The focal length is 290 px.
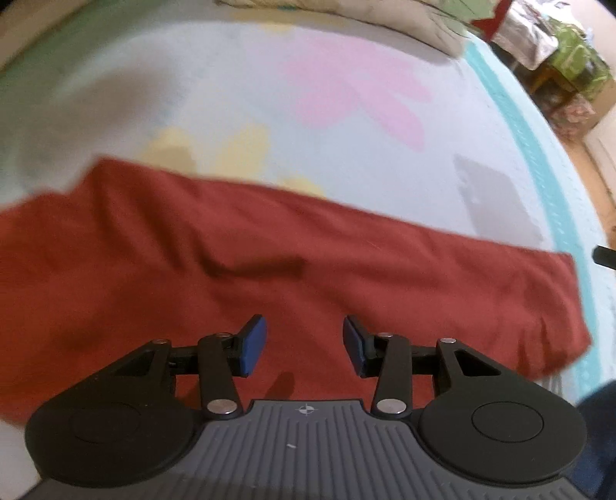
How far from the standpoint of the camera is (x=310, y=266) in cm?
22.3

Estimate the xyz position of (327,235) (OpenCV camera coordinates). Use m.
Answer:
(0.015, -0.019, 0.234)

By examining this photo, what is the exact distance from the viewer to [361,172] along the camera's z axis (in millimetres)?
278

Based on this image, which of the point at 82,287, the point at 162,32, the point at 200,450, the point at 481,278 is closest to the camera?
the point at 200,450

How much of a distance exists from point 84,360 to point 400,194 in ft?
1.043

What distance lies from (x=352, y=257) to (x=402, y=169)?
0.130 meters

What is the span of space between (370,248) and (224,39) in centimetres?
41.6

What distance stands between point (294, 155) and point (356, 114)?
0.371 ft

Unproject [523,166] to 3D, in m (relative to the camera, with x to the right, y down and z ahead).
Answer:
(0.356, -0.152, 0.365)

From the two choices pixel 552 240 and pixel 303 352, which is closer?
pixel 303 352

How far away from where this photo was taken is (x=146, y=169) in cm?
21.6

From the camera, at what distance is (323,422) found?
5.7 cm

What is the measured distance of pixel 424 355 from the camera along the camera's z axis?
0.095m

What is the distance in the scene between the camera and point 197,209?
0.697 ft

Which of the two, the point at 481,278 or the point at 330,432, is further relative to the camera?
the point at 481,278

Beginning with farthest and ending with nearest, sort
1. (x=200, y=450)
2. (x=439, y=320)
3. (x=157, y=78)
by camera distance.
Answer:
(x=157, y=78) → (x=439, y=320) → (x=200, y=450)

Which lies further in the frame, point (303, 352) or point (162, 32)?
point (162, 32)

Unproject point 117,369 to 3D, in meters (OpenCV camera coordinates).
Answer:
(-0.059, 0.034, 0.071)

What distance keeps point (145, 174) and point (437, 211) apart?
0.924ft

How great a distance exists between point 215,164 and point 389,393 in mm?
247

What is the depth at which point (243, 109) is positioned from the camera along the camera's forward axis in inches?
11.34

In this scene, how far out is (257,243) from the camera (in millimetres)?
218

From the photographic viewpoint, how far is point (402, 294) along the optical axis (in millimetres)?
227
